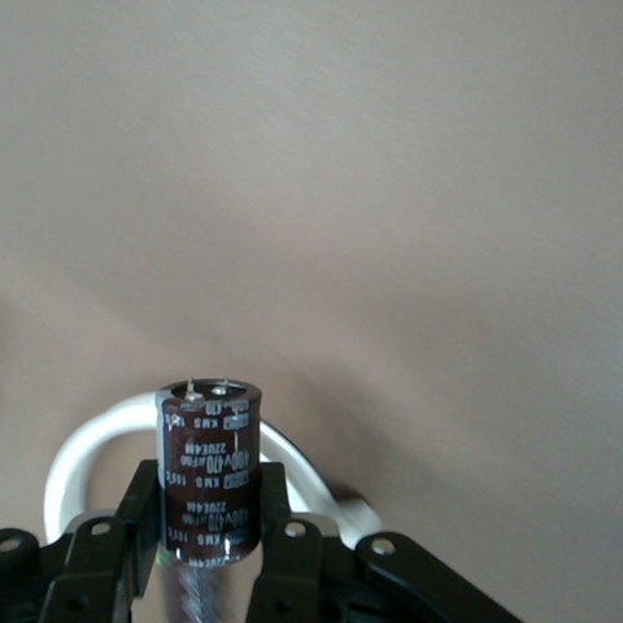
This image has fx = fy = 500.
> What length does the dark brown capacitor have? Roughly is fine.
52 millimeters
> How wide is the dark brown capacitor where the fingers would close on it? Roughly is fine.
29 millimeters
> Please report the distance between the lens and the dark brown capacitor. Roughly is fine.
135 millimeters
